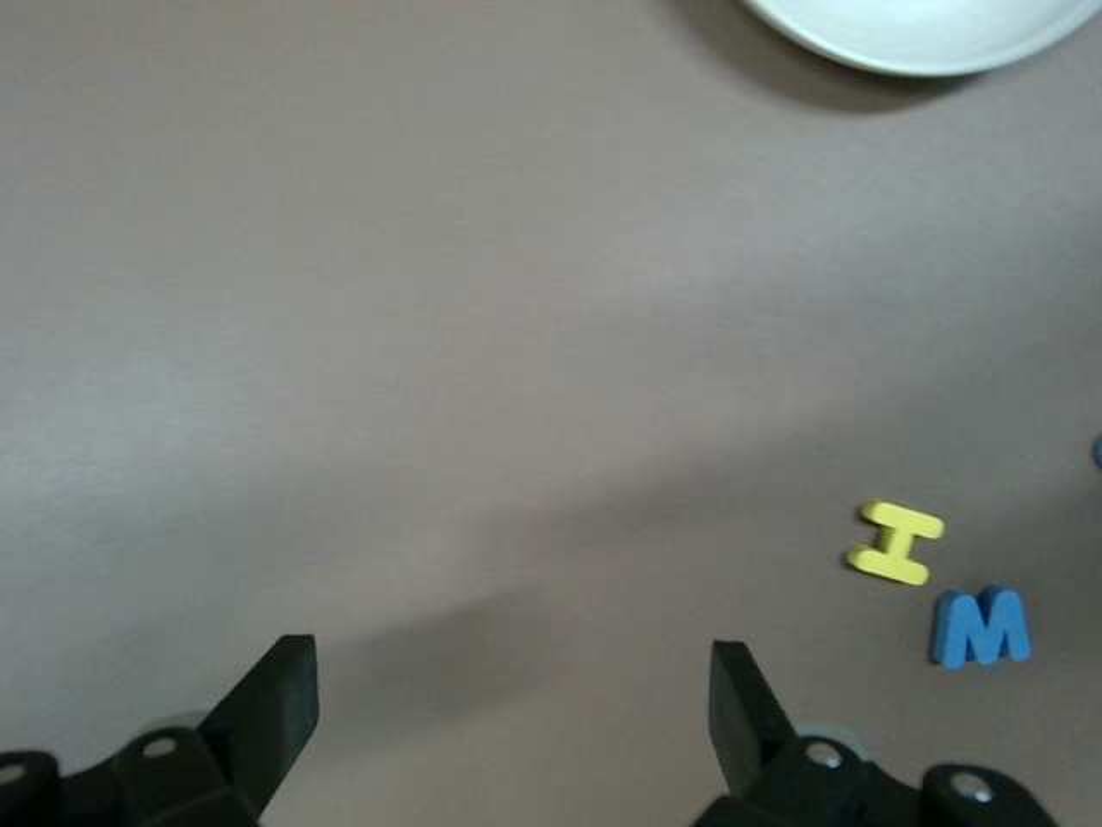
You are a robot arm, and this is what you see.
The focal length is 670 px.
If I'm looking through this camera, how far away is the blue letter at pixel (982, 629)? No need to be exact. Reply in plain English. The blue letter at pixel (982, 629) appears at a camera distance of 28 cm.
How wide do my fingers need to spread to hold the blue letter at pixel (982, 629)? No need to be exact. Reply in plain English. The blue letter at pixel (982, 629) measures 4 cm across.
